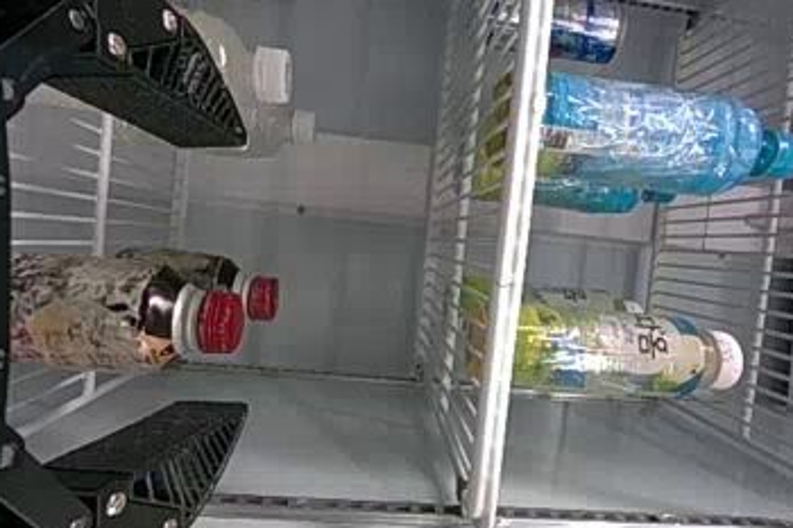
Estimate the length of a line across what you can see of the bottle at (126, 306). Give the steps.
Physical size ~ 6.3 cm
Edge pixels: (123, 371), (129, 260)
Size in pixels = sqrt((129 - 123)**2 + (371 - 260)**2) = 111 px
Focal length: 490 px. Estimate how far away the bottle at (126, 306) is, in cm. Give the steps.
Depth = focal length * physical size / size in pixels = 490 * 6.3 / 111 = 27.8 cm
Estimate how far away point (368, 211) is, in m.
0.571
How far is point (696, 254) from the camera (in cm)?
60.1
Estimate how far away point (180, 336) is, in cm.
28.4
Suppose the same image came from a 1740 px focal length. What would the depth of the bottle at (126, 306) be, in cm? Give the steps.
Depth = focal length * physical size / size in pixels = 1740 * 6.3 / 111 = 98.8 cm
